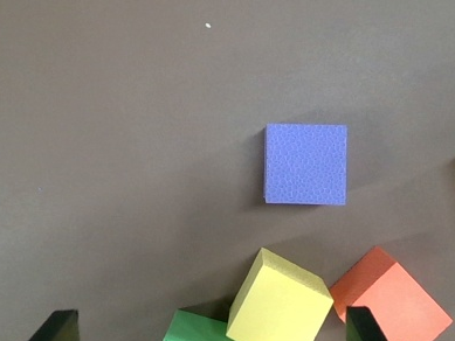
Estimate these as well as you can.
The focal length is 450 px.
Which way does the purple cube at (305, 154) travel if it's shoved outward, away from the photo's middle, right or left?
=> Right
Seen from behind a backlit sign showing this photo, does the purple cube at (305, 154) appear to the right or left of the orange block at (409, 318)?
=> Right
If this photo were flipped upside down, would the orange block at (409, 318) appear below the purple cube at (305, 154)?
=> No
